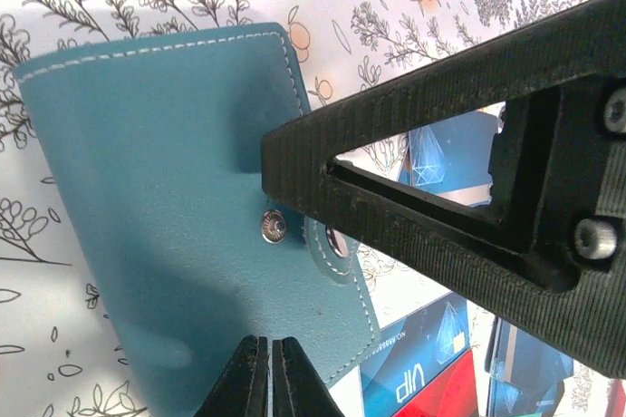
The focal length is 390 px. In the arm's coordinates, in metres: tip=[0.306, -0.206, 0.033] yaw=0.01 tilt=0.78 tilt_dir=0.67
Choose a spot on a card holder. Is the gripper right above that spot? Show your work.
Card holder: pixel (154, 109)
Where the gripper would land: (216, 333)
Error right in the image ≈ -0.026 m
Error up in the image ≈ 0.057 m
Image right, in the arm's axes = (cos(yaw), sin(yaw)) = (cos(0.01), sin(0.01)) = (1.000, 0.010)
Image up, in the arm's axes = (-sin(yaw), cos(yaw)) = (-0.010, 1.000)
Move = error right * image right + error up * image up = -0.026 * (1.000, 0.010) + 0.057 * (-0.010, 1.000) = (-0.027, 0.057) m
Target = tip + move = (0.306, -0.206) + (-0.027, 0.057) = (0.279, -0.149) m
Length of the move = sqrt((-0.027)^2 + 0.057^2) = 0.063 m
Lined up (within 0.02 m)? 0.063 >= 0.02, so no
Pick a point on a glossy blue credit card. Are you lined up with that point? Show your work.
Glossy blue credit card: pixel (427, 339)
Where the gripper would land: (216, 333)
Error right in the image ≈ 0.111 m
Error up in the image ≈ -0.023 m
Image right, in the arm's axes = (cos(yaw), sin(yaw)) = (cos(0.01), sin(0.01)) = (1.000, 0.010)
Image up, in the arm's axes = (-sin(yaw), cos(yaw)) = (-0.010, 1.000)
Move = error right * image right + error up * image up = 0.111 * (1.000, 0.010) + (-0.023) * (-0.010, 1.000) = (0.111, -0.022) m
Target = tip + move = (0.306, -0.206) + (0.111, -0.022) = (0.417, -0.228) m
Length of the move = sqrt(0.111^2 + (-0.022)^2) = 0.113 m
Lined up (within 0.02 m)? 0.113 >= 0.02, so no
